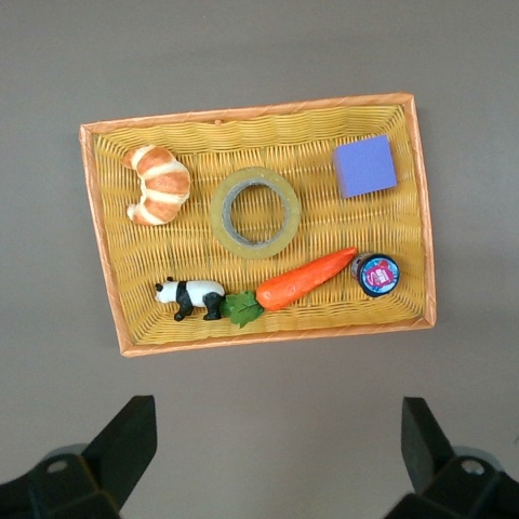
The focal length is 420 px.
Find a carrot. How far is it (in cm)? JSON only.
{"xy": [283, 289], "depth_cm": 53.6}
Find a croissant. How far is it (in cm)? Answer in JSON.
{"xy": [165, 178], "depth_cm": 50.3}
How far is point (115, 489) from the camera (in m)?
0.12
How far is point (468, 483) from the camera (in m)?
0.10
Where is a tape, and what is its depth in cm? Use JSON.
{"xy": [248, 177], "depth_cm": 50.7}
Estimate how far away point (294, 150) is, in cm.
55.2
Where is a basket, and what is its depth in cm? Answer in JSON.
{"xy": [291, 140], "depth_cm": 54.1}
